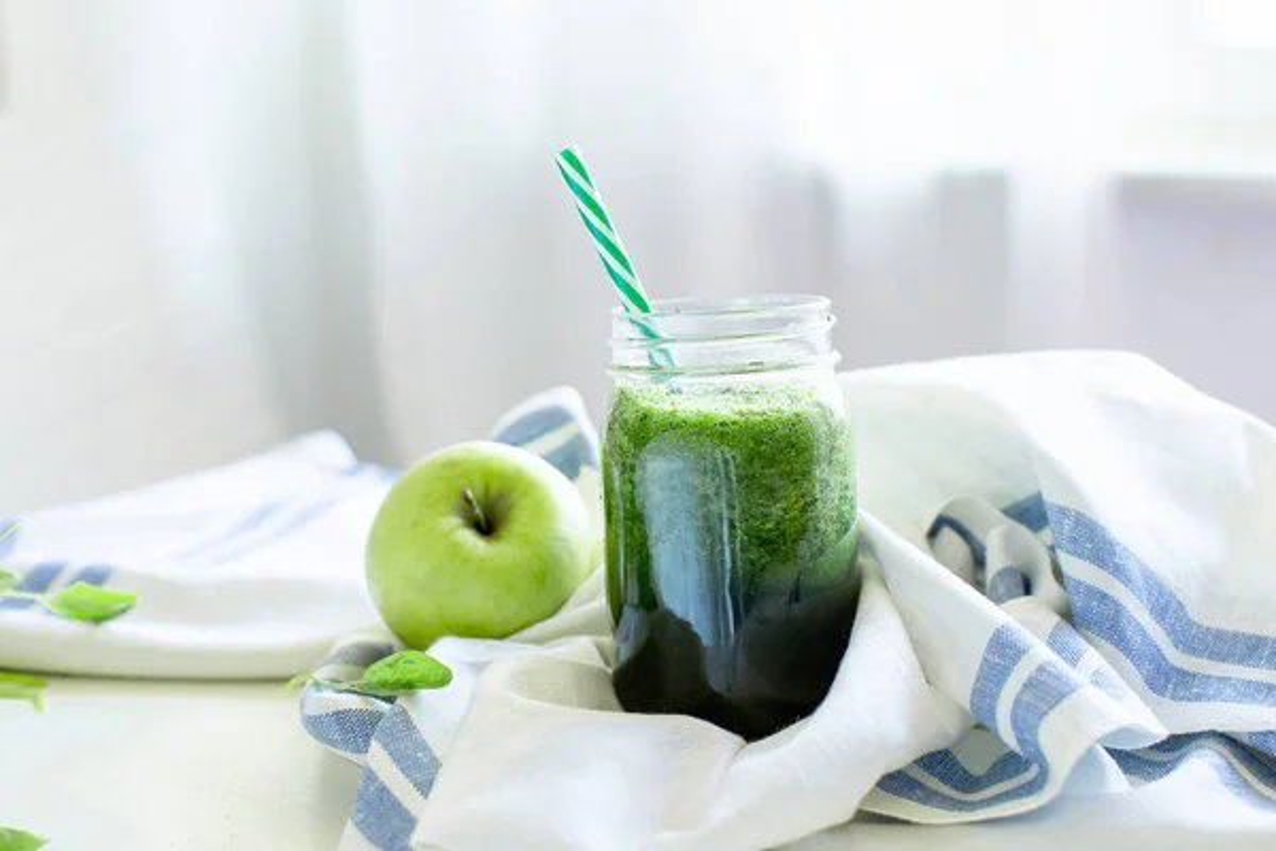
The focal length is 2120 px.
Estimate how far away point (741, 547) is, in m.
0.606
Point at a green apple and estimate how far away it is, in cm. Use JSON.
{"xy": [477, 545], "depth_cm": 70.1}
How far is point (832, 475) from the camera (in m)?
0.620
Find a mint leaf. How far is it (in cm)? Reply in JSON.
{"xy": [388, 677], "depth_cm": 62.8}
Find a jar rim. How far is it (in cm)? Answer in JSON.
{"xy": [724, 335], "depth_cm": 61.3}
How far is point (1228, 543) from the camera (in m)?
0.668
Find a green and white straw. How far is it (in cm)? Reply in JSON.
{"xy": [609, 245], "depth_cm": 65.3}
